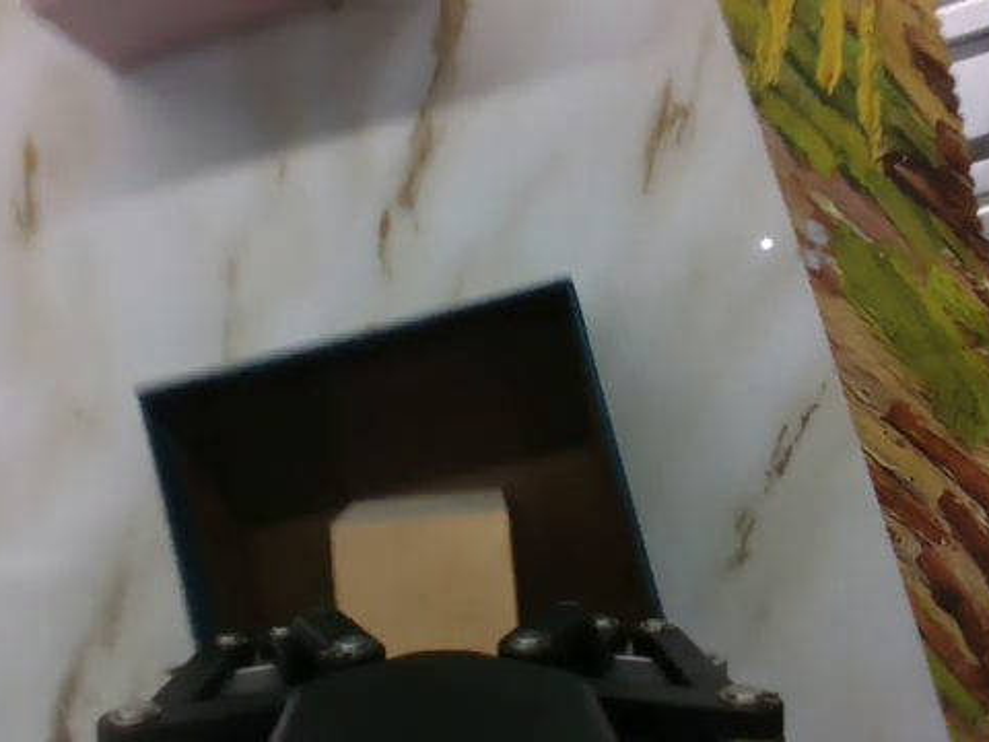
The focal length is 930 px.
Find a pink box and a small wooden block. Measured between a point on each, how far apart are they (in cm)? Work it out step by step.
Pink box: at (128, 31), depth ≈ 34.9 cm
Small wooden block: at (421, 547), depth ≈ 30.5 cm
Difference in the image plane ≈ 21.5 cm
Depth difference = 34.9 - 30.5 = 4.4 cm
Distance = √(difference in the image plane² + depth difference²) = √(21.5² + 4.4²) = 21.9 cm
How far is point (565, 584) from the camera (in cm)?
36.3
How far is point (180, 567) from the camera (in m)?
0.30
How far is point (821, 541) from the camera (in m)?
0.36
